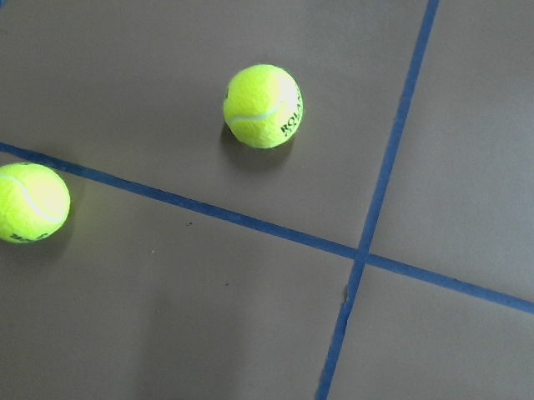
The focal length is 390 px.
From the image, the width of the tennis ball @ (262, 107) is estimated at 2.5 in.
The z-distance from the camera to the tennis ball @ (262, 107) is 11.8 in.
